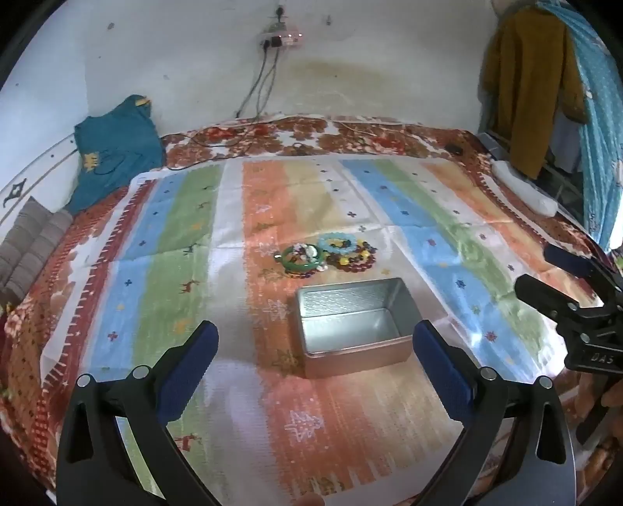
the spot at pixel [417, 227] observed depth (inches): 19.3
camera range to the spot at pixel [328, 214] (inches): 19.8
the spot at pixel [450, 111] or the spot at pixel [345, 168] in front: spot at pixel [345, 168]
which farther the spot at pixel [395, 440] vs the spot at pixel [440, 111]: spot at pixel [440, 111]
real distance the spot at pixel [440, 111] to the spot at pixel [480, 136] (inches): 11.0
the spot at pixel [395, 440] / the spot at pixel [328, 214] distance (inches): 16.9
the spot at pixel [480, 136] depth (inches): 38.8
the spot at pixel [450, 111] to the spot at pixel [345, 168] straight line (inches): 33.9
